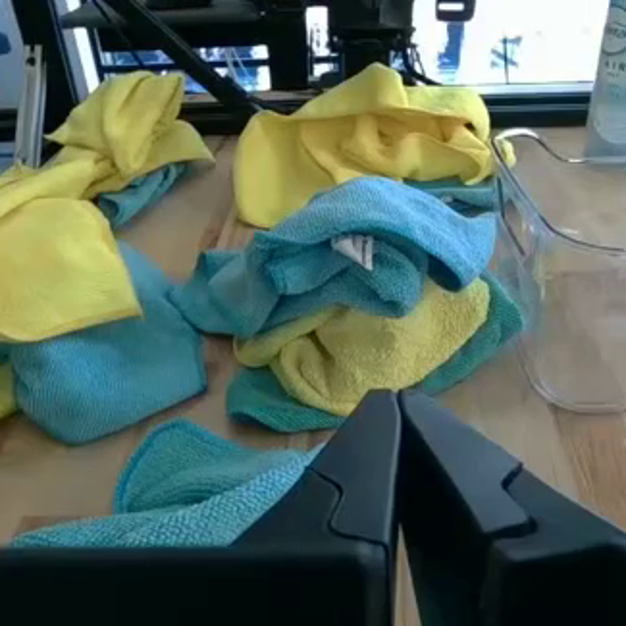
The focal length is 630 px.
Measured from the fingertips, the teal towel seen at (x=264, y=286) is 21 centimetres away.
The straight-line distance between the gripper tips and the yellow towel seen at (x=341, y=353) is 23 centimetres.
The teal fabric seen at (x=260, y=403) sits 24 centimetres from the gripper's fingertips.
